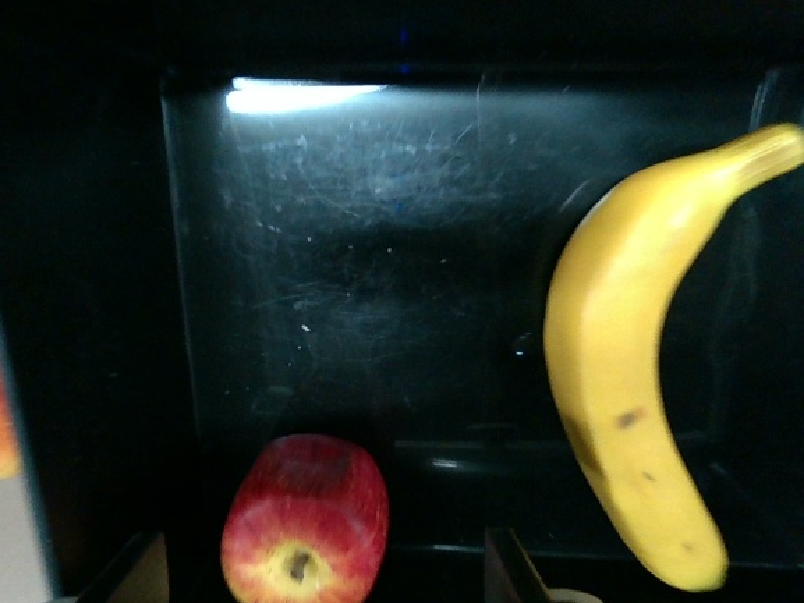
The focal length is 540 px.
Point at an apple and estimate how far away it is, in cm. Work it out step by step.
Pixel: (305, 529)
Opposite edges: (230, 509), (383, 553)
Span in the image = √((383 − 230)² + (553 − 509)²) = 159 px
True span ≈ 6.0 cm
Distance = focal length × true span ÷ span in the image = 540 × 6.0 ÷ 159 = 20.4 cm
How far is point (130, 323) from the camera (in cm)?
19.9
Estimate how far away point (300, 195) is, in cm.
21.8
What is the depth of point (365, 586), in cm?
20.6
